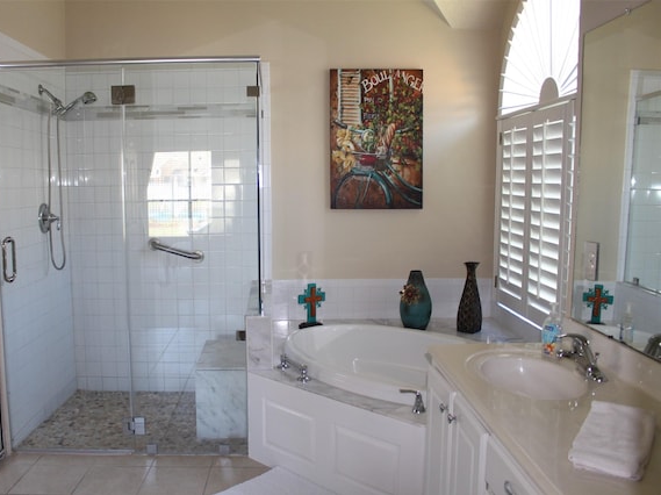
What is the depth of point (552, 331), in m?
2.088
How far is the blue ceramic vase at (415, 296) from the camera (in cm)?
347.5
